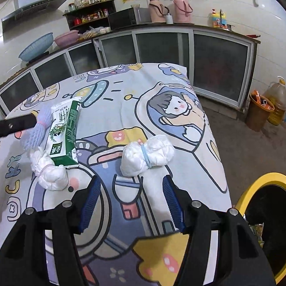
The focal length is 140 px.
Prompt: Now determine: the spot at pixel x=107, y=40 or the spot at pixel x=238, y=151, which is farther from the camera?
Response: the spot at pixel x=107, y=40

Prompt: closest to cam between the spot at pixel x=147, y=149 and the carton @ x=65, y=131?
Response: the spot at pixel x=147, y=149

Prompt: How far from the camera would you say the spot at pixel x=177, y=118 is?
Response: 25 cm

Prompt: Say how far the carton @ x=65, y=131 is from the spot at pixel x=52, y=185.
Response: 10 cm

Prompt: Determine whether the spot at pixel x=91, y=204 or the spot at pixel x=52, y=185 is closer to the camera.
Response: the spot at pixel x=91, y=204

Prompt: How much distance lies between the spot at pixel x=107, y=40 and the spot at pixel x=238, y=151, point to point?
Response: 173 cm

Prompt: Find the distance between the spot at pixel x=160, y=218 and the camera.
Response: 14 cm

